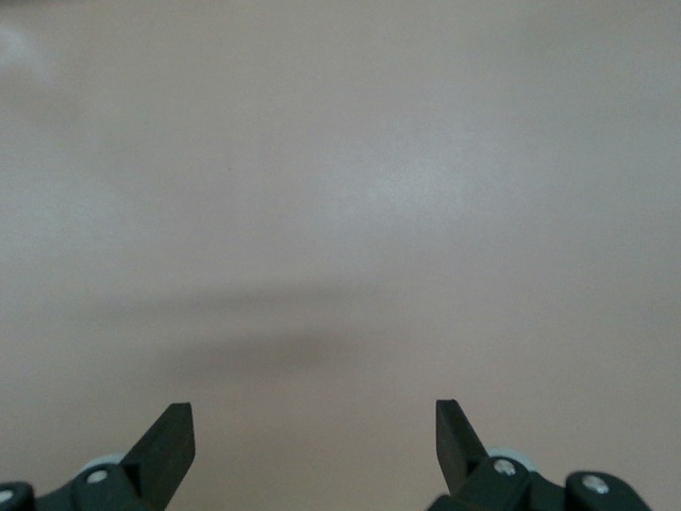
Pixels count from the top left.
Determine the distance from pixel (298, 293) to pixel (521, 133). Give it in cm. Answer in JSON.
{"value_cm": 40.2}
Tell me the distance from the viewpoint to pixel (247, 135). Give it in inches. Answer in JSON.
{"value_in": 23.8}
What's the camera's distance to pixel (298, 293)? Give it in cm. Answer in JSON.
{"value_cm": 61.9}
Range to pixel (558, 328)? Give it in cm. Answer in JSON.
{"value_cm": 61.2}
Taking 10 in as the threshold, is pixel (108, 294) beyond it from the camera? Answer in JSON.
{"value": true}
